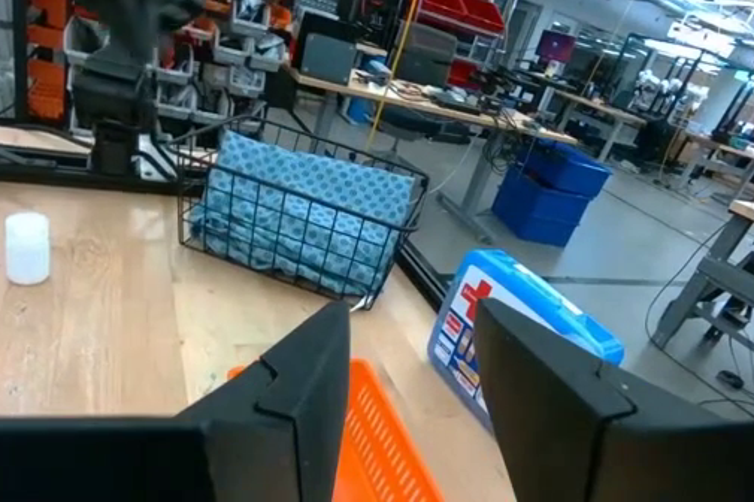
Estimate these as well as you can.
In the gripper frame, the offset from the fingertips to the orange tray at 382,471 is 0.3 cm right, 22.3 cm down and 16.8 cm forward.
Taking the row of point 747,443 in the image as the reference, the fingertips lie above it.
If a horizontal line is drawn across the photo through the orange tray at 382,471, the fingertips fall above it.
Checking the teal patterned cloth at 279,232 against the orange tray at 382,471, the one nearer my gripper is the orange tray.
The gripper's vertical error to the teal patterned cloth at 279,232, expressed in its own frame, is 12.9 cm down.
